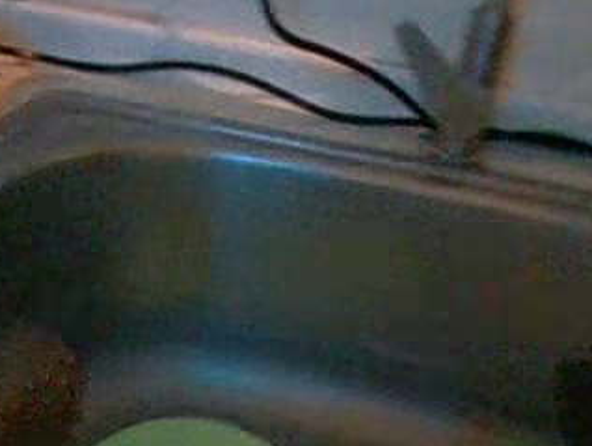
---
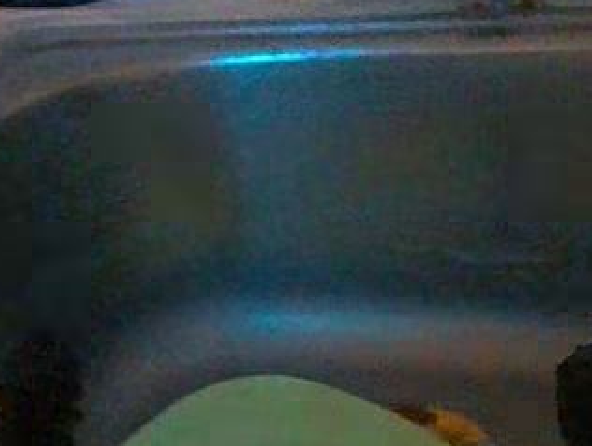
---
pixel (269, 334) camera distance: 42 cm
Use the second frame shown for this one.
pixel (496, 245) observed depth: 40 cm
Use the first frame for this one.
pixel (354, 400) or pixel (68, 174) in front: pixel (68, 174)
